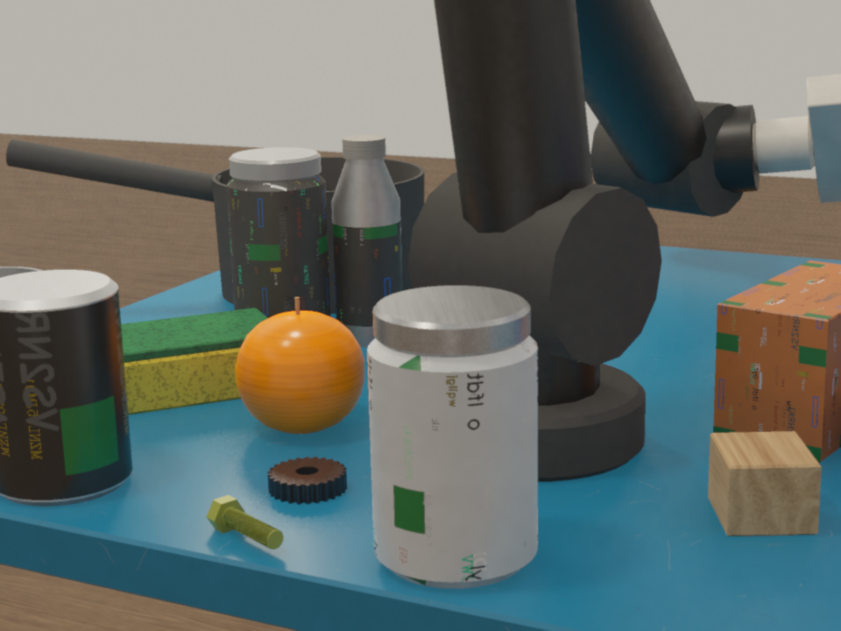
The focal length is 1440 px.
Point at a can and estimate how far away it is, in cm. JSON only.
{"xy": [61, 388], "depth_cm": 72.9}
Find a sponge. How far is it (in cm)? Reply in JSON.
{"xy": [184, 359], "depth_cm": 88.8}
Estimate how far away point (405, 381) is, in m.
0.619
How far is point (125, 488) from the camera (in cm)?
76.9
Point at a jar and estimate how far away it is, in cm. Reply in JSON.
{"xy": [279, 230], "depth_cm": 97.0}
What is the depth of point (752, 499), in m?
0.686
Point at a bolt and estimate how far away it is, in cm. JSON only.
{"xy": [242, 522], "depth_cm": 69.4}
